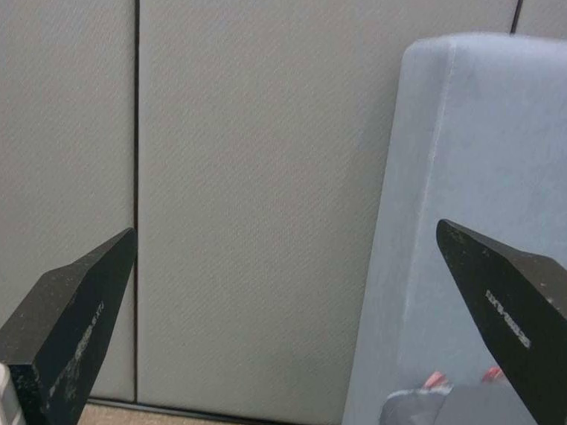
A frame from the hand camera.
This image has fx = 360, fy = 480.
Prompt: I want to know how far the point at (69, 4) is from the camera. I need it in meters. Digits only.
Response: 0.454

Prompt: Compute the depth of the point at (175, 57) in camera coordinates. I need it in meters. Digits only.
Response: 0.472

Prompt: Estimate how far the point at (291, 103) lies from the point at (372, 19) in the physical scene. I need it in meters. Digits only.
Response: 0.127

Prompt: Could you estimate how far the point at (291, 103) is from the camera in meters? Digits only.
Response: 0.491

